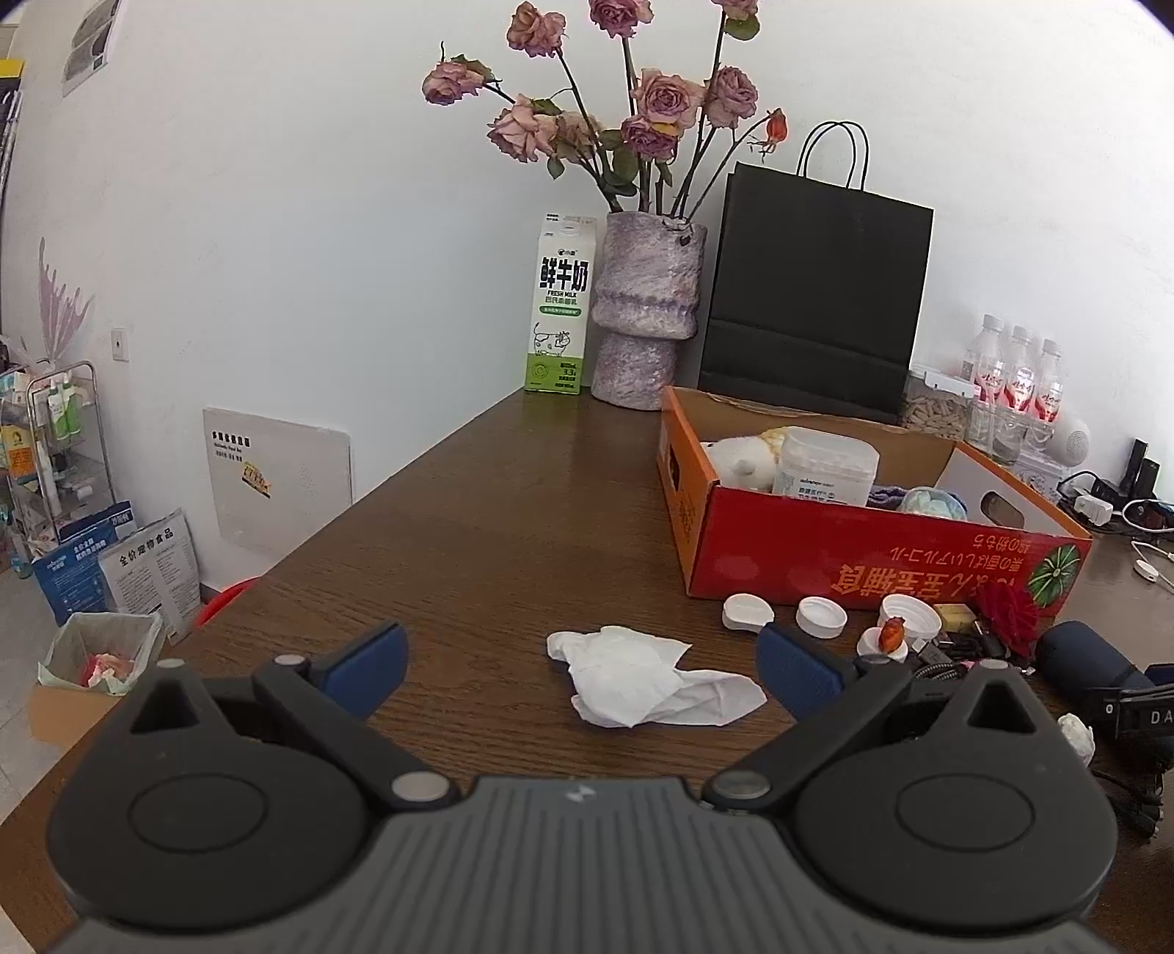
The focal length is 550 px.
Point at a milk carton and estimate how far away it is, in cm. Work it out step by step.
Pixel: (558, 307)
Edges: (534, 301), (588, 307)
Size in the image = sqrt((588 - 534)**2 + (307 - 301)**2) = 54 px
Real size ~ 6.8 cm
Distance from the camera = focal length * real size / size in the image = 550 * 6.8 / 54 = 69.3 cm
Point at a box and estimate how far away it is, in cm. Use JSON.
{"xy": [866, 559], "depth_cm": 28.8}
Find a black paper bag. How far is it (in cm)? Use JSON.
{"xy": [813, 295], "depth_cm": 57.9}
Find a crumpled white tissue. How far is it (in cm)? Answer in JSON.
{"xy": [646, 675], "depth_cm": 21.2}
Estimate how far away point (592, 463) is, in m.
0.496
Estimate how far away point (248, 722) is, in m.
0.080
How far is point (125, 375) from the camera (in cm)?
103.3
